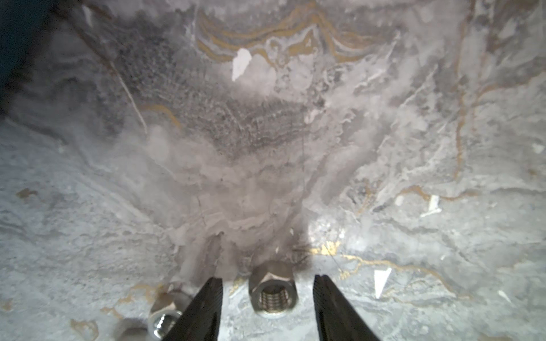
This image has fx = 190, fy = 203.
### How wide is the nut near (x=272, y=283), so I know how far to open the claw in mm?
24 mm

### please estimate depth for the nut near (x=272, y=283)
Measure in mm.
97 mm

